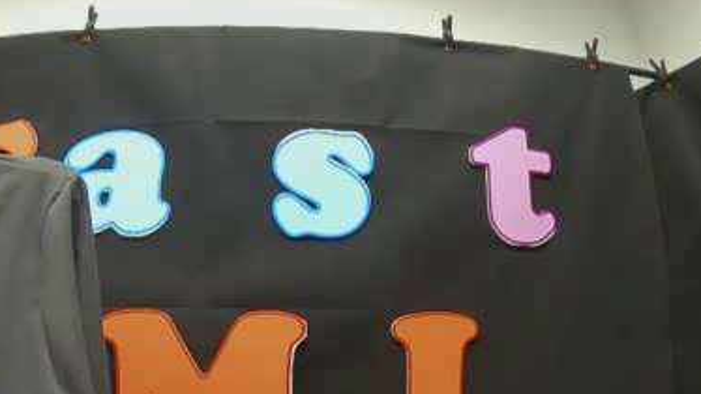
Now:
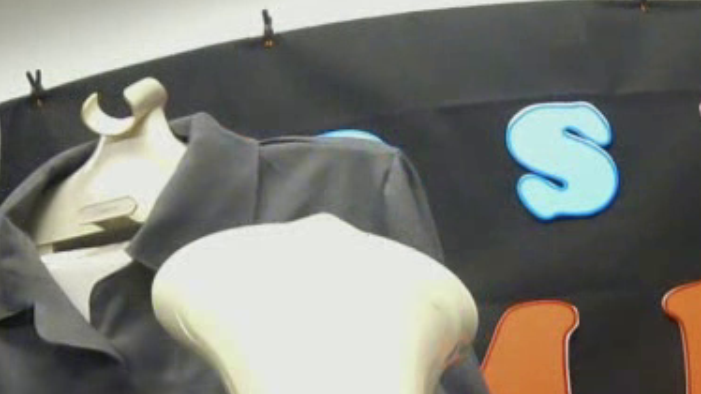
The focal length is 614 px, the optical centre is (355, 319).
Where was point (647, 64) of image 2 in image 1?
[430, 103]
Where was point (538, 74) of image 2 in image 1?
[323, 100]
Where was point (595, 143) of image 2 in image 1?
[355, 172]
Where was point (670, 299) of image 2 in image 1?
[399, 325]
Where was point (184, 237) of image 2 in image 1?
out of view
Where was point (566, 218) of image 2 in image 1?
[313, 238]
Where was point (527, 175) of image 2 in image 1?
[284, 194]
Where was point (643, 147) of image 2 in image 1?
[402, 181]
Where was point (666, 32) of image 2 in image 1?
[460, 75]
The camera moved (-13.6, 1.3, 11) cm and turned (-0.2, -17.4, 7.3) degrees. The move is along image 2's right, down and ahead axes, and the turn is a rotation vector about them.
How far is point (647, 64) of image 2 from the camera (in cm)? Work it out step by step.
Match in image 1: (430, 103)
Lens distortion: too large to triangulate
Depth ~ 110.2 cm
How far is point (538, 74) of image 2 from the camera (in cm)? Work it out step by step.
Match in image 1: (323, 100)
Lens distortion: too large to triangulate
Depth ~ 113.3 cm
